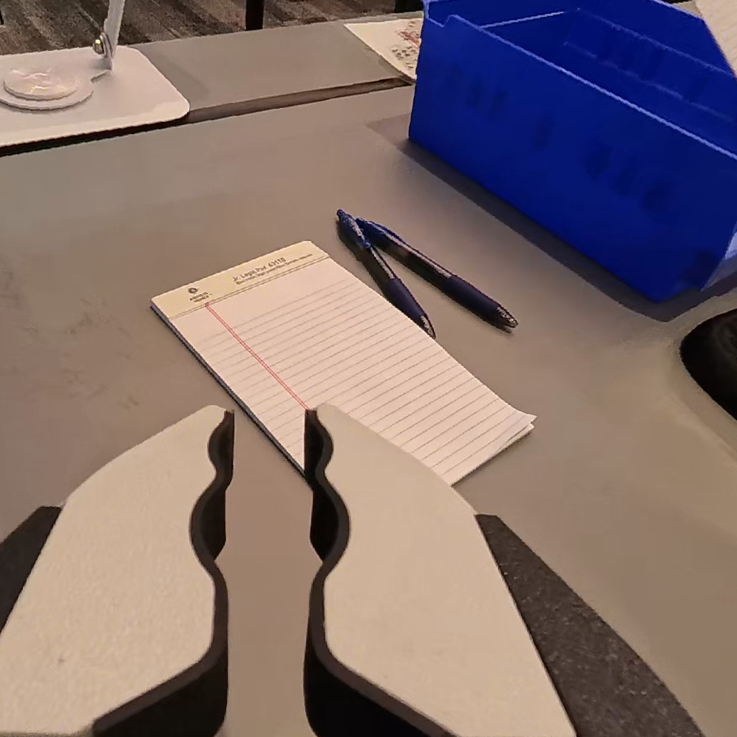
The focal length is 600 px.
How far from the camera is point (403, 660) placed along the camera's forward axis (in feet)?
0.23

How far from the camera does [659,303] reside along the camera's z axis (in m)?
0.47

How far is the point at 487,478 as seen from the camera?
12.61 inches

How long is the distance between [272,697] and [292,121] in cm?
49.8

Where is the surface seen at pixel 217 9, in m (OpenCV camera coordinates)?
(-0.714, -1.593, 2.877)

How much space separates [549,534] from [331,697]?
25.7 centimetres

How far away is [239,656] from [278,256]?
10.76 inches

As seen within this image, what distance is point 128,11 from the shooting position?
8.876ft

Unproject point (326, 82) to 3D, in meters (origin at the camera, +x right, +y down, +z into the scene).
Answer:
(-0.050, -0.279, 0.643)

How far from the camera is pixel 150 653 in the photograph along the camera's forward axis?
6.4 centimetres

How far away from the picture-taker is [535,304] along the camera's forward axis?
439 mm

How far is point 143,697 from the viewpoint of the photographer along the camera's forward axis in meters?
0.06

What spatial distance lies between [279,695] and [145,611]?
0.584 ft

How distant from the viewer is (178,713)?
0.06 meters

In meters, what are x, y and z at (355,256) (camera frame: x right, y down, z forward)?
(-0.013, -0.074, 0.439)

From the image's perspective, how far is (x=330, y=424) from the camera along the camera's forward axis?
0.12 m
